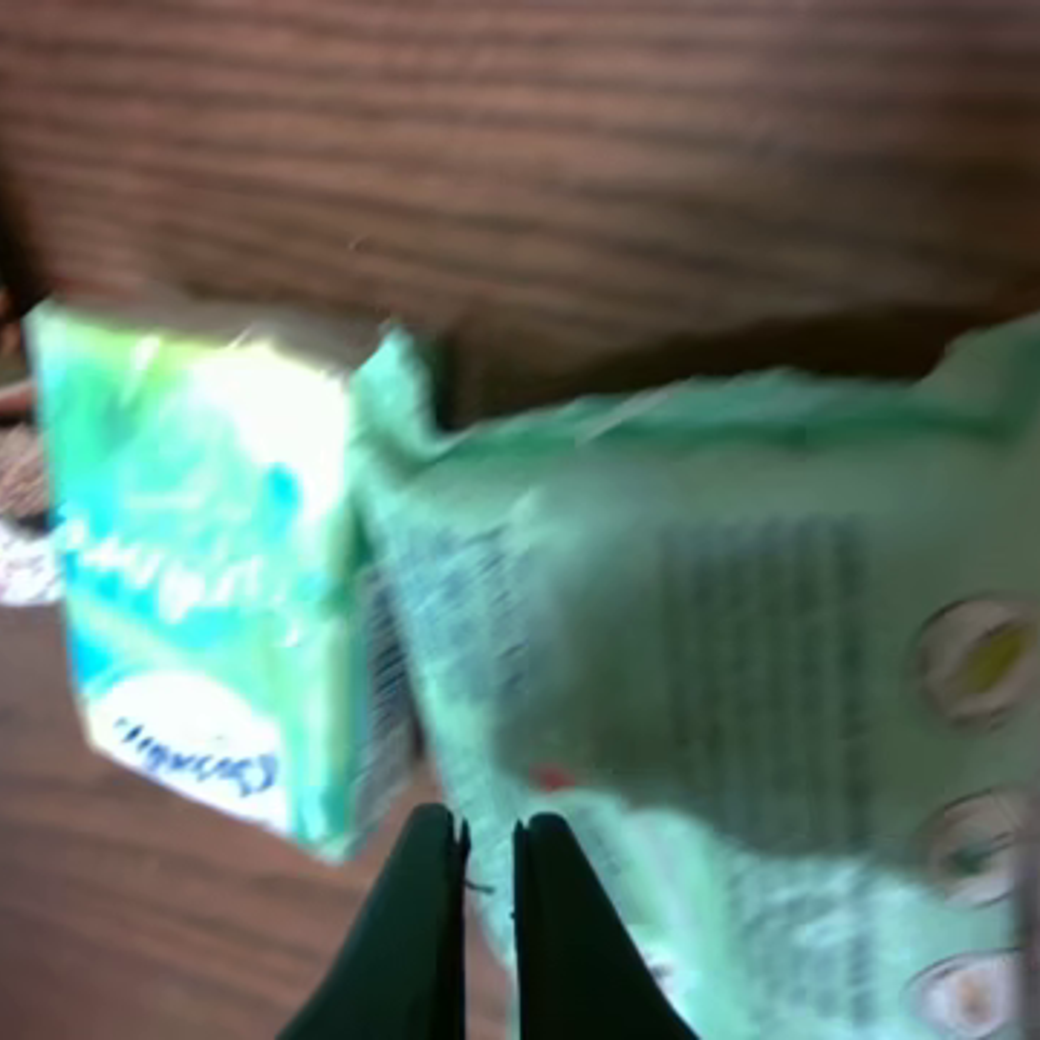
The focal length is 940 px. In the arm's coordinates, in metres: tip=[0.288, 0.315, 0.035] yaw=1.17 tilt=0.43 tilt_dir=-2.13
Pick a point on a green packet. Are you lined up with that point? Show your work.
Green packet: at (229, 625)
Spot straight below the gripper: (565, 788)
Gap right in the picture ≈ -0.052 m
Gap up in the picture ≈ 0.006 m
Picture right, in the arm's axes = (cos(yaw), sin(yaw)) = (cos(1.17), sin(1.17)) = (0.390, 0.921)
Picture up, in the arm's axes = (-sin(yaw), cos(yaw)) = (-0.921, 0.390)
Move = gap right × picture right + gap up × picture up = -0.052 × (0.390, 0.921) + 0.006 × (-0.921, 0.390) = (-0.026, -0.046) m
New position = tip + move = (0.288, 0.315) + (-0.026, -0.046) = (0.262, 0.269) m
Distance to move = √((-0.026)² + (-0.046)²) = 0.053 m
Lined up (within 0.02 m)? 0.053 ≥ 0.02, so no
